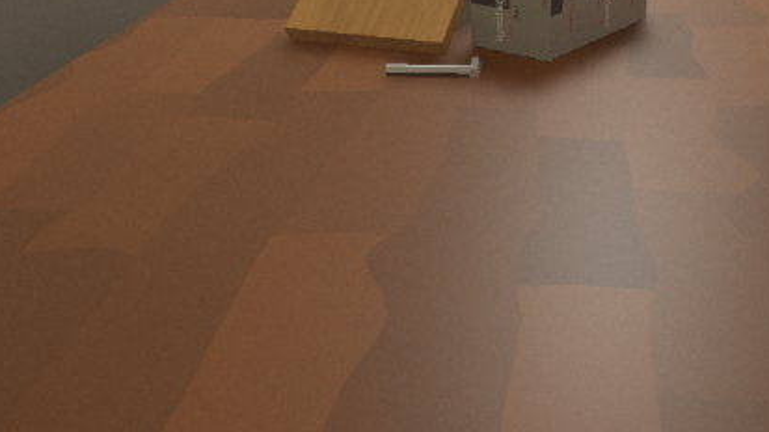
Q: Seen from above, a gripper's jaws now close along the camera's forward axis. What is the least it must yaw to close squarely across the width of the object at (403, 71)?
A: 7 degrees
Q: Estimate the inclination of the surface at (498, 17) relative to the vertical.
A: 0 degrees
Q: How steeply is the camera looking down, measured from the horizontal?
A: 26 degrees
